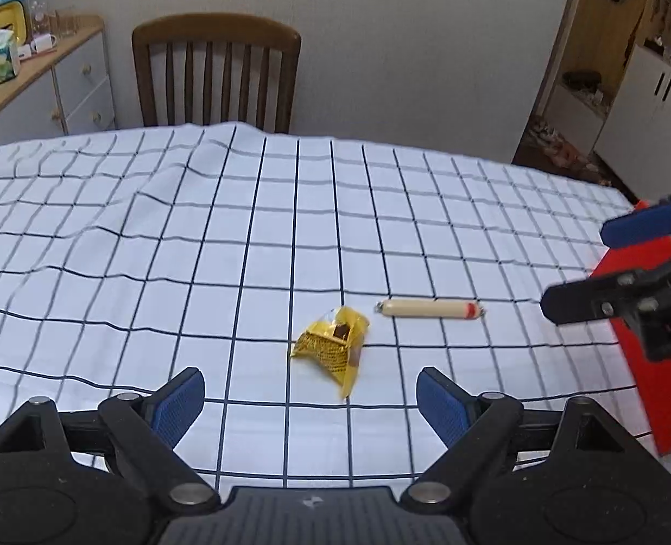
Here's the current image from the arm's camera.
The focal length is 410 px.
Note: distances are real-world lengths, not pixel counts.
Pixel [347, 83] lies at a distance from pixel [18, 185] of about 92 centimetres.
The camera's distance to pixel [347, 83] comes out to 106 centimetres.
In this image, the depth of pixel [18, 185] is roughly 35 centimetres.
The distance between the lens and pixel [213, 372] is 25 centimetres.
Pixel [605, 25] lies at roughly 208 centimetres from the camera.
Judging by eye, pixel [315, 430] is 24 centimetres from the camera.
